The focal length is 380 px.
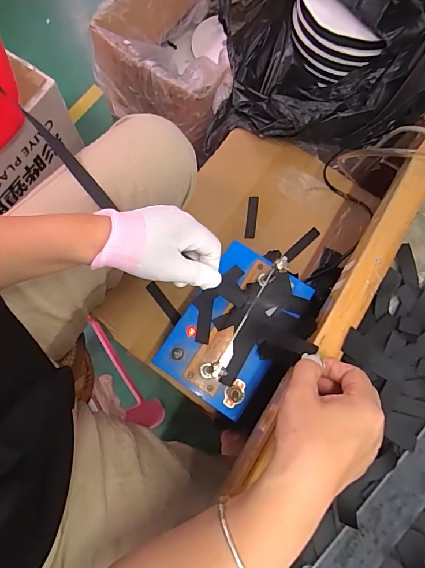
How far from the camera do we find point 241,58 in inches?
25.64

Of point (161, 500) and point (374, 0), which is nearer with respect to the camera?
point (161, 500)

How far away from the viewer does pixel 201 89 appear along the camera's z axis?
806mm

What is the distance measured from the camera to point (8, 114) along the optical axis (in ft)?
2.35

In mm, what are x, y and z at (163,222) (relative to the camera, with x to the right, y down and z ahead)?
(-46, -56, 339)

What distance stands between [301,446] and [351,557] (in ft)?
0.48

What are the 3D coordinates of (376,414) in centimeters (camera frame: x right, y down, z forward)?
(11.6, 9.2, 28.8)

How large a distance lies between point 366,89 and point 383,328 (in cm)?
44.4

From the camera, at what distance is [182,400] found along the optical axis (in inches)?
39.68

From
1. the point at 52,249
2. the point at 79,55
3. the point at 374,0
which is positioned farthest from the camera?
the point at 79,55

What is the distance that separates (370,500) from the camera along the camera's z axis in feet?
1.16

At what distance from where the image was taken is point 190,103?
2.740ft

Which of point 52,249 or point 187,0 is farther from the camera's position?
point 187,0

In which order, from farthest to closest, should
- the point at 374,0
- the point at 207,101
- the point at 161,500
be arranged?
the point at 207,101 > the point at 374,0 > the point at 161,500

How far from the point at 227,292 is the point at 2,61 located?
0.62 meters

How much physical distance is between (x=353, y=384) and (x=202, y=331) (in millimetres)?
176

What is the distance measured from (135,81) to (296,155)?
0.49 m

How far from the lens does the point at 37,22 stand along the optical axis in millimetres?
1200

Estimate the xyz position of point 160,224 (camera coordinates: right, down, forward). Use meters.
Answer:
(-0.048, -0.055, 0.338)

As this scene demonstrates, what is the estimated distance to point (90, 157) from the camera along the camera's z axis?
1.460 feet

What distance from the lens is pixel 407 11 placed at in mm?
570

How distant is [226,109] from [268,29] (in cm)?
15.3
